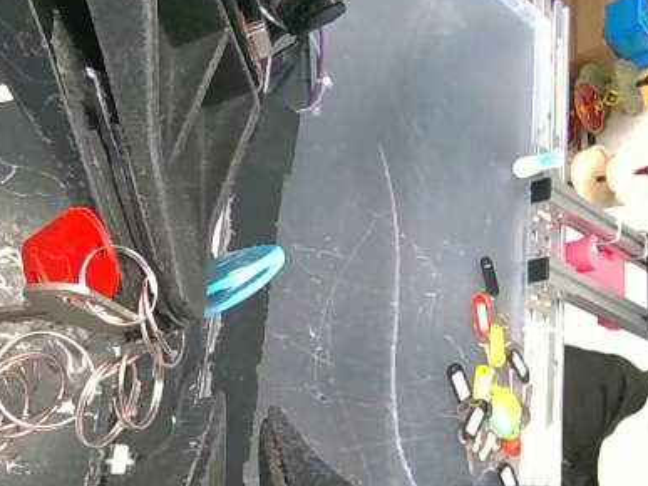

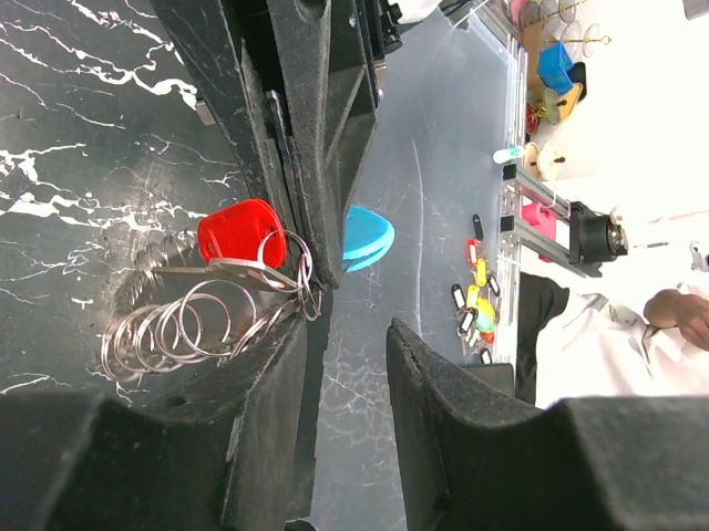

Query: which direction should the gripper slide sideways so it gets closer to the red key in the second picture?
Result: left
